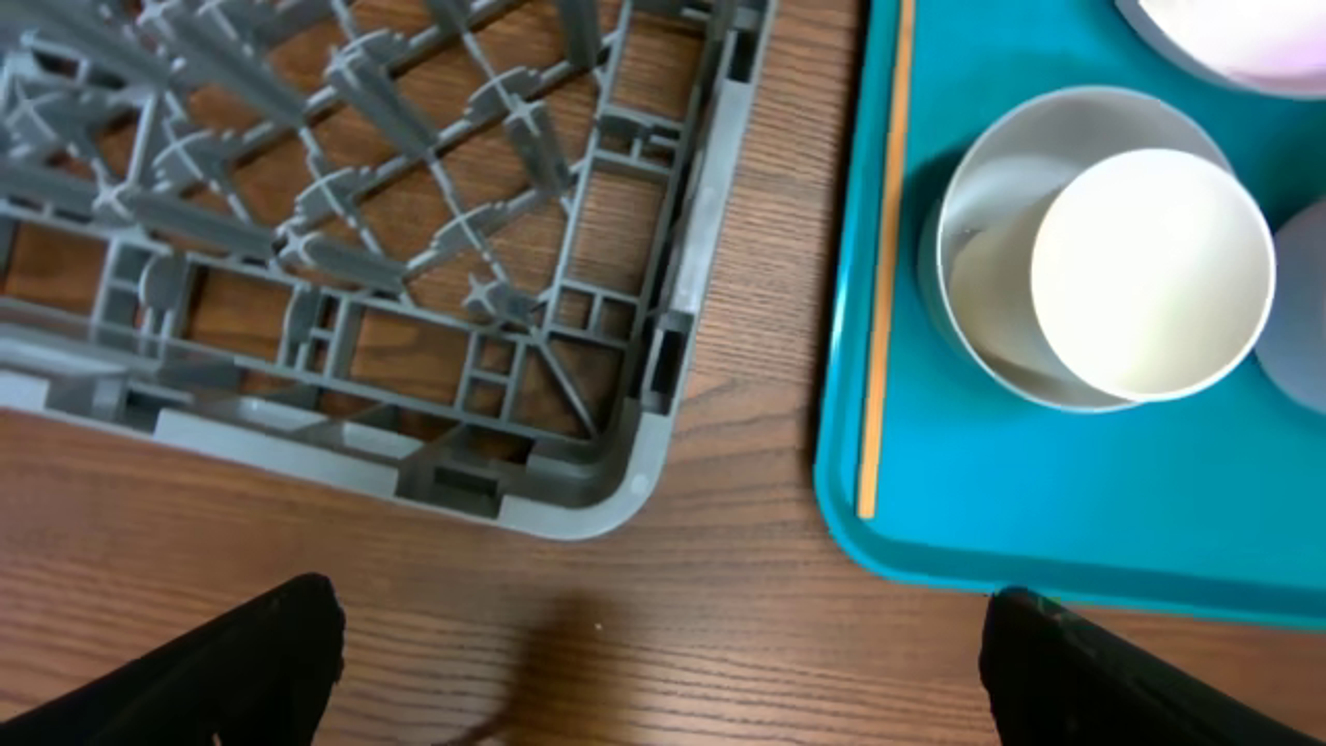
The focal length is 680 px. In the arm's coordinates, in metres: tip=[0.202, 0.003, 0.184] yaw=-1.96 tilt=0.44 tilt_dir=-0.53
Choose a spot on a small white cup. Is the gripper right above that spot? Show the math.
Small white cup: at (1150, 270)
Spot straight below the gripper: (638, 490)
Offset right in the picture ≈ 0.158 m
Offset up in the picture ≈ 0.067 m
Picture right, in the arm's axes = (cos(yaw), sin(yaw)) = (cos(-1.96), sin(-1.96)) = (-0.379, -0.925)
Picture up, in the arm's axes = (-sin(yaw), cos(yaw)) = (0.925, -0.379)
Move = offset right × picture right + offset up × picture up = 0.158 × (-0.379, -0.925) + 0.067 × (0.925, -0.379) = (0.002, -0.172) m
New position = tip + move = (0.202, 0.003) + (0.002, -0.172) = (0.204, -0.169) m
Distance to move = √(0.002² + (-0.172)²) = 0.172 m
Lined up (within 0.02 m)? 0.172 ≥ 0.02, so no
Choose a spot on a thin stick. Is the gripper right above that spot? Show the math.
Thin stick: at (881, 291)
Spot straight below the gripper: (638, 490)
Offset right in the picture ≈ 0.105 m
Offset up in the picture ≈ 0.068 m
Picture right, in the arm's axes = (cos(yaw), sin(yaw)) = (cos(-1.96), sin(-1.96)) = (-0.379, -0.925)
Picture up, in the arm's axes = (-sin(yaw), cos(yaw)) = (0.925, -0.379)
Move = offset right × picture right + offset up × picture up = 0.105 × (-0.379, -0.925) + 0.068 × (0.925, -0.379) = (0.023, -0.123) m
New position = tip + move = (0.202, 0.003) + (0.023, -0.123) = (0.225, -0.120) m
Distance to move = √(0.023² + (-0.123)²) = 0.125 m
Lined up (within 0.02 m)? 0.125 ≥ 0.02, so no
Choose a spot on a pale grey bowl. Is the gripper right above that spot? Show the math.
Pale grey bowl: at (985, 247)
Spot straight below the gripper: (638, 490)
Offset right in the picture ≈ 0.128 m
Offset up in the picture ≈ 0.080 m
Picture right, in the arm's axes = (cos(yaw), sin(yaw)) = (cos(-1.96), sin(-1.96)) = (-0.379, -0.925)
Picture up, in the arm's axes = (-sin(yaw), cos(yaw)) = (0.925, -0.379)
Move = offset right × picture right + offset up × picture up = 0.128 × (-0.379, -0.925) + 0.080 × (0.925, -0.379) = (0.025, -0.149) m
New position = tip + move = (0.202, 0.003) + (0.025, -0.149) = (0.227, -0.146) m
Distance to move = √(0.025² + (-0.149)²) = 0.151 m
Lined up (within 0.02 m)? 0.151 ≥ 0.02, so no
